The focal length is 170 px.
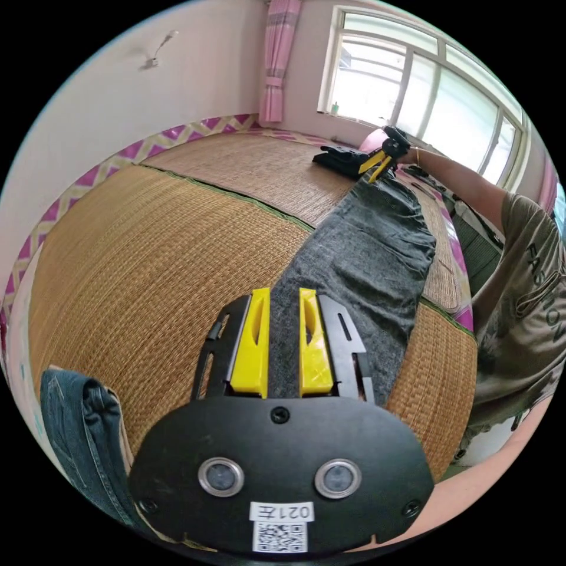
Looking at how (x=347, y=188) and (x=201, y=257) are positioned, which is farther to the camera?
(x=347, y=188)

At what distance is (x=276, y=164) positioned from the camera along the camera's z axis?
1.906ft

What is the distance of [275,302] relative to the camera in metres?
0.230

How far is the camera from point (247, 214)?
0.346 meters

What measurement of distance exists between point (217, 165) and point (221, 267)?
59.2cm

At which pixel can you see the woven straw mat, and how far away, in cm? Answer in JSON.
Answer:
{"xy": [147, 253], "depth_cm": 26.8}

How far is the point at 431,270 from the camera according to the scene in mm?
331

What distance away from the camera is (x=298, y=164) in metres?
0.604

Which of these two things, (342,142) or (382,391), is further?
(342,142)

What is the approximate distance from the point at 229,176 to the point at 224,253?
391 millimetres

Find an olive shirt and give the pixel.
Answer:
[525,330]

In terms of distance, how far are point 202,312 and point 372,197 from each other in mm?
573

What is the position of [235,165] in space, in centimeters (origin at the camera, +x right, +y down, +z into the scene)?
(-19.8, -48.8, 55.1)

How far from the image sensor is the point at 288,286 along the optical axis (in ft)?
0.806

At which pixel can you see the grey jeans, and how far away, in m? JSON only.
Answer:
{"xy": [365, 253], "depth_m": 0.311}

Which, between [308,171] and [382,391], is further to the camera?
[308,171]

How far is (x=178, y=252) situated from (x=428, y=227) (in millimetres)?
783

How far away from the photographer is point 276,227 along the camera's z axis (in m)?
0.332

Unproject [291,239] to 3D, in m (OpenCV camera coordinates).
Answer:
(0.013, -0.092, 0.314)

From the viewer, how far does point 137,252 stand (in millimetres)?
269
